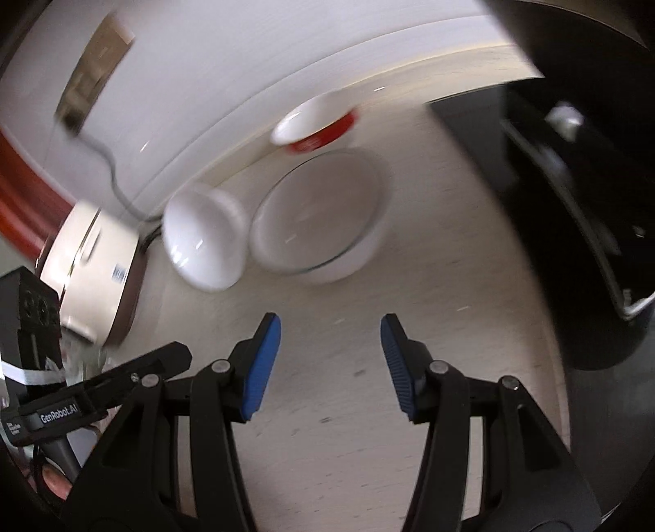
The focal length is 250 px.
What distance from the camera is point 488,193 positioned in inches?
6.83

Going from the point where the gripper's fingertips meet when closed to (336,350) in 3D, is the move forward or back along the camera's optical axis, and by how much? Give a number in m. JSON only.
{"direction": "forward", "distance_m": 0.053}

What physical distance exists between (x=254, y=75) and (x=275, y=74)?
0.121 ft

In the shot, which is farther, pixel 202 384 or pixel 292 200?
pixel 292 200

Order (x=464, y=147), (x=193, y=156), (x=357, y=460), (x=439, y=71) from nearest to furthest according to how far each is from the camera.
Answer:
(x=357, y=460)
(x=464, y=147)
(x=439, y=71)
(x=193, y=156)

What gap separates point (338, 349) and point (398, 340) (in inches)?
3.83

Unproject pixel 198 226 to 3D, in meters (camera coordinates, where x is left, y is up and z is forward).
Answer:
(0.149, 0.047, 0.261)

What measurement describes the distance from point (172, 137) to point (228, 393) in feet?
1.64

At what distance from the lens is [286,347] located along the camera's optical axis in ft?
0.67

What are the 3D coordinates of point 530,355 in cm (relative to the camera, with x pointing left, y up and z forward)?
(-12.9, -5.6, 11.2)

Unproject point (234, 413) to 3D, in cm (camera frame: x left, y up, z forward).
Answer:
(2.9, -4.6, 6.5)

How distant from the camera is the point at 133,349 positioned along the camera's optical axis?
360 mm

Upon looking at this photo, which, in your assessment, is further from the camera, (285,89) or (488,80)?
(285,89)

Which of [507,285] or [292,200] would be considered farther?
[292,200]

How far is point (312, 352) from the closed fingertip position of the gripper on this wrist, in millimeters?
71

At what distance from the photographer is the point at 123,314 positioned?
37.8cm

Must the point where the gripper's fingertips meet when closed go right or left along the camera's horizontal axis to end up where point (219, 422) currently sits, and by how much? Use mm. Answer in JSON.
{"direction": "left", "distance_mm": 31}

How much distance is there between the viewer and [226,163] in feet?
1.47

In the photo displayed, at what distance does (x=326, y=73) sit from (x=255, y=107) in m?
0.14

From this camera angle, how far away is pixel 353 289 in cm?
20.1

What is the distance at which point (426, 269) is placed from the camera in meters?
0.18

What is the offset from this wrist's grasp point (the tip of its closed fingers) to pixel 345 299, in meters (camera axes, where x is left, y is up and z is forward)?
(-0.014, 0.010, 0.071)

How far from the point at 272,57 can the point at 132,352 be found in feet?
1.94

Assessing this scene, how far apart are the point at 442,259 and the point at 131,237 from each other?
0.61 metres

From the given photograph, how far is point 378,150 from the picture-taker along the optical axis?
265 millimetres

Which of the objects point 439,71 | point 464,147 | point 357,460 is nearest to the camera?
point 357,460

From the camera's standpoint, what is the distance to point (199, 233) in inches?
10.38
